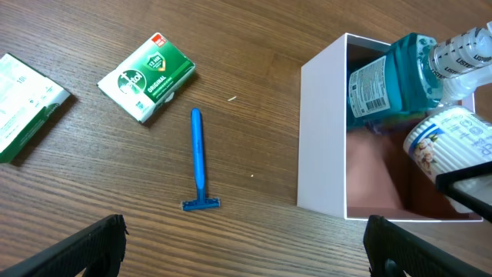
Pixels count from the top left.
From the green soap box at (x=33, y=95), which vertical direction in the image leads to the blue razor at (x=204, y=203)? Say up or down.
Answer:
down
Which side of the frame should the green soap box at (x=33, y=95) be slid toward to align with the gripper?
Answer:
right
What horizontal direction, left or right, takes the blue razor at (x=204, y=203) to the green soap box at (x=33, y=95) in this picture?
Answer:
left
